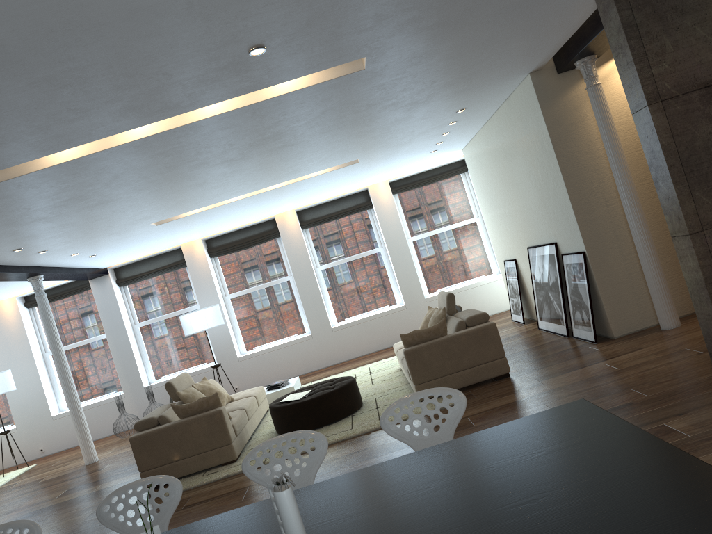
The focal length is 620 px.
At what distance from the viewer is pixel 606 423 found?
212cm

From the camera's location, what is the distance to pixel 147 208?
24.4ft

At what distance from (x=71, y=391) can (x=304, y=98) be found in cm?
643

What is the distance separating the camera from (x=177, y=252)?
38.9ft

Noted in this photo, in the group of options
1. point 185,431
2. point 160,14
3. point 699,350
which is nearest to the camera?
point 160,14

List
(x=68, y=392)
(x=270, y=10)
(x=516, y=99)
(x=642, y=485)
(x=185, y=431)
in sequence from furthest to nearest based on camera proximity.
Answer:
(x=68, y=392), (x=516, y=99), (x=185, y=431), (x=270, y=10), (x=642, y=485)

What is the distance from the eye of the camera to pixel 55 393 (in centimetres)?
1183

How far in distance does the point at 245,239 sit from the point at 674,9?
28.2ft

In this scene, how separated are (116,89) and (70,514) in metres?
4.74

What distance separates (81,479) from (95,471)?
24 centimetres

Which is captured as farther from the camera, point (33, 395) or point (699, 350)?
point (33, 395)

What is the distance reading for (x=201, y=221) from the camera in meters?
9.55

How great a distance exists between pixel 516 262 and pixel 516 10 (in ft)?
17.6

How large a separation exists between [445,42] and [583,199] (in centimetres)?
272

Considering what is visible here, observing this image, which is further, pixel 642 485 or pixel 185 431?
pixel 185 431

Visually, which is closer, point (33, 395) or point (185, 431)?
point (185, 431)

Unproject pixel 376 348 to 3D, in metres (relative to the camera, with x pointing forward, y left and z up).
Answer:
(11.57, -0.38, -1.52)

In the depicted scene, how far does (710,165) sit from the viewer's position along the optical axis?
4.57 meters

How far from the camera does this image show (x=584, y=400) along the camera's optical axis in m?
2.45

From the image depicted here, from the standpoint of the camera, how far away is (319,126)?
6.11m

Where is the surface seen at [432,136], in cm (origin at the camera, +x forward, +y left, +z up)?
(855, -107, 181)

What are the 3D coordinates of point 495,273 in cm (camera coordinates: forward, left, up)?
(1193, -270, -13)

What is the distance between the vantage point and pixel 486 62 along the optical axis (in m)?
5.72
